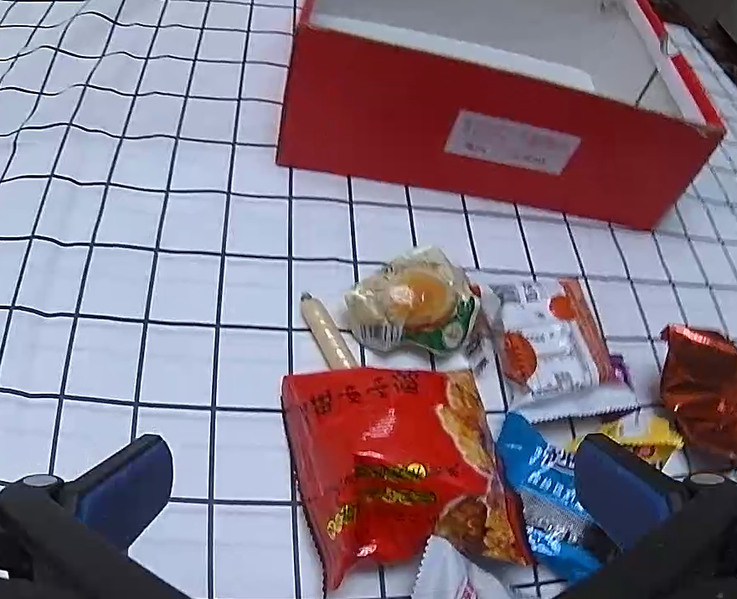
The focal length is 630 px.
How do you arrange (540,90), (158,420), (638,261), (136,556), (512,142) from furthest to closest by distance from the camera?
1. (638,261)
2. (512,142)
3. (540,90)
4. (158,420)
5. (136,556)

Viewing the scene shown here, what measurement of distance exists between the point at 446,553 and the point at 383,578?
3.8 centimetres

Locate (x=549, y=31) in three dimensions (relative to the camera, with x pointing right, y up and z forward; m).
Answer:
(0.163, 0.241, 0.512)

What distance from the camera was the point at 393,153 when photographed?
1.248 ft

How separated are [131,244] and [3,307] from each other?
3.24 inches

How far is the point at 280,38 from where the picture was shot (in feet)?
1.568

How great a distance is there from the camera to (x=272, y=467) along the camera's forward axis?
28.4 centimetres

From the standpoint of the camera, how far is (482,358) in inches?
12.92

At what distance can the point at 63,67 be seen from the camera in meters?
0.409

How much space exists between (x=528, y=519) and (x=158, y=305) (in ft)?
0.706

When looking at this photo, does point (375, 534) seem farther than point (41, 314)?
No

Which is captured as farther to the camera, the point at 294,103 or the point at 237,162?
the point at 237,162

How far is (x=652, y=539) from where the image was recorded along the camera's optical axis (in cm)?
7.6

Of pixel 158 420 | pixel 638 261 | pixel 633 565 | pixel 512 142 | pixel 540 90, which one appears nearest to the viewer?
pixel 633 565

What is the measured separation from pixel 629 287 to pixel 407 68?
20.9 cm

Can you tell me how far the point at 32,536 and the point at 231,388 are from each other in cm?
22.8

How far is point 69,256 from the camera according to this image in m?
0.322

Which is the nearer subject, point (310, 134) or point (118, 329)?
point (118, 329)

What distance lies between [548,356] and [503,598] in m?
0.128

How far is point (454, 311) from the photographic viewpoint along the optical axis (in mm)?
323

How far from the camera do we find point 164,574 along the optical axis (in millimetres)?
244

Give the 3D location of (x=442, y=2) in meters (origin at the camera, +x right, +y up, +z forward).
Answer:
(0.064, 0.256, 0.497)

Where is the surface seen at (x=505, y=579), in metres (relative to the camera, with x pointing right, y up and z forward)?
(0.065, -0.133, 0.273)
